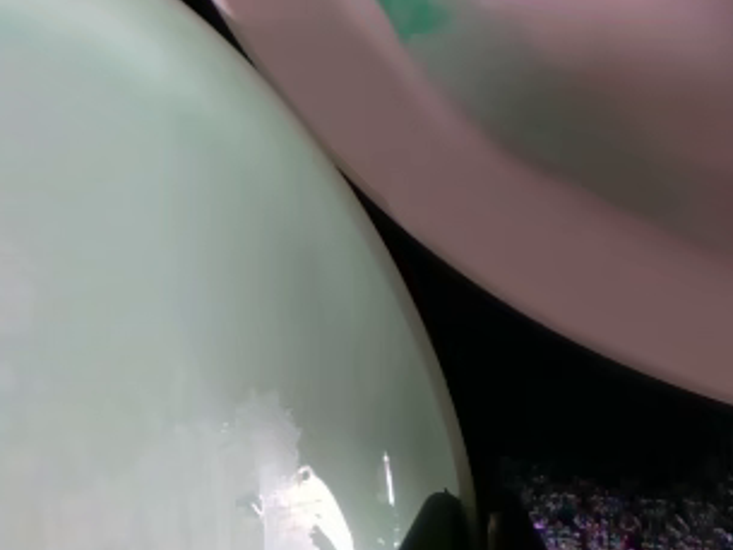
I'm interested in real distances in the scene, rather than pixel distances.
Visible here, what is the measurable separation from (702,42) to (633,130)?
0.046ft

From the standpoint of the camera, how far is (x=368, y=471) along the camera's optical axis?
0.384ft

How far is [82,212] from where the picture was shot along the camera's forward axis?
0.126 m

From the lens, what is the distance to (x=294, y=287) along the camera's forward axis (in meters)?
0.117

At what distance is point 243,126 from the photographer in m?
0.114

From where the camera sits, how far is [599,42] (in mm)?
99

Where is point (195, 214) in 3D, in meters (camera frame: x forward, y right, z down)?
(0.120, -0.025, -0.009)

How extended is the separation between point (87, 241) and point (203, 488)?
0.043 m

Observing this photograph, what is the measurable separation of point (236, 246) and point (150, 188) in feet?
0.053

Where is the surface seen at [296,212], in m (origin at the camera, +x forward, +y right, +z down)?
(0.114, -0.010, -0.009)

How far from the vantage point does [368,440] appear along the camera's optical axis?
0.116 metres

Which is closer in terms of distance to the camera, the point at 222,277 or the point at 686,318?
the point at 686,318

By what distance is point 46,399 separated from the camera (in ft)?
0.436

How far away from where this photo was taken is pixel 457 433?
109 millimetres

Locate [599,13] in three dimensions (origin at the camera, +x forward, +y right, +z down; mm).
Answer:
(99, 31, -34)

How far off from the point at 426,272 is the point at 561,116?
31 millimetres

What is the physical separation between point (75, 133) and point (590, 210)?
78mm

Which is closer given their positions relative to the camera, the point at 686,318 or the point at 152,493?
the point at 686,318

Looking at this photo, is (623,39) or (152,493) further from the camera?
(152,493)

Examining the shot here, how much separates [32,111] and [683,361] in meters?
0.101

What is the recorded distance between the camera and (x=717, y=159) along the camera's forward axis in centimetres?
9.7
